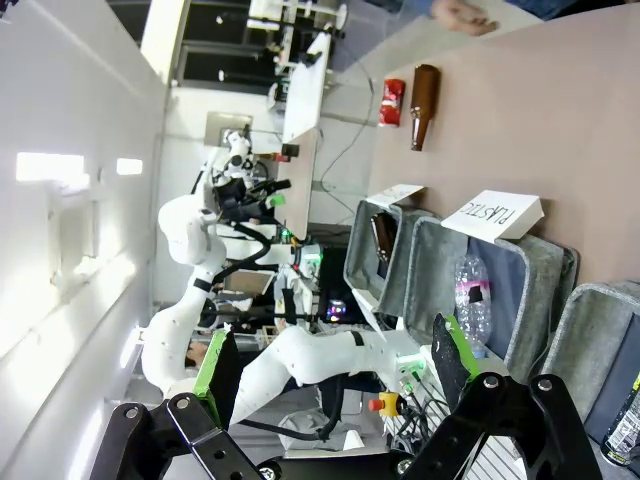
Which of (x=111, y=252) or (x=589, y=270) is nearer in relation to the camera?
(x=589, y=270)

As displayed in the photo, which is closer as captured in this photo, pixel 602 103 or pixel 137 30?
pixel 602 103

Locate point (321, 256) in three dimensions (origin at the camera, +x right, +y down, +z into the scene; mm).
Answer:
(-17, 51, 1952)

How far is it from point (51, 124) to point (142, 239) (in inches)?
105.08

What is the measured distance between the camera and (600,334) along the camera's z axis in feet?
1.02

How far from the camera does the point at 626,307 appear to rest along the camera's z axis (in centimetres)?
29.0

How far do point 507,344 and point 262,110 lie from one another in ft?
18.02

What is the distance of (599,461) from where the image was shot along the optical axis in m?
0.28

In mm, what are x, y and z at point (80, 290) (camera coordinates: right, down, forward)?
(-2032, 363, 2536)

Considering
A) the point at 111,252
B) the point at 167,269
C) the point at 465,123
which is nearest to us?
the point at 465,123

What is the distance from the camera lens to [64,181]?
2.27 metres

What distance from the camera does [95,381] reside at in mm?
2702

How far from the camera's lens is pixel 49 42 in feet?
5.41

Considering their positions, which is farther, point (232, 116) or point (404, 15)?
point (232, 116)

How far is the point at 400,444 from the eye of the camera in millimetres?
946

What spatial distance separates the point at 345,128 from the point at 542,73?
97.97 inches

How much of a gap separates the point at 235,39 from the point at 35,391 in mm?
5260

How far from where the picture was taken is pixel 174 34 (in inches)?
166.78

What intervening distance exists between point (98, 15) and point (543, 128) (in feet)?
11.25

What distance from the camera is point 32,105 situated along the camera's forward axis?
165.5 cm

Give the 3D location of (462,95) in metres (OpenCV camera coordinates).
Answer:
(0.259, -0.285, 0.609)

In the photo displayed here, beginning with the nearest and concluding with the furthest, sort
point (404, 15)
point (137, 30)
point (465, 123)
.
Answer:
point (465, 123)
point (404, 15)
point (137, 30)

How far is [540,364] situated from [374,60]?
122.11 inches
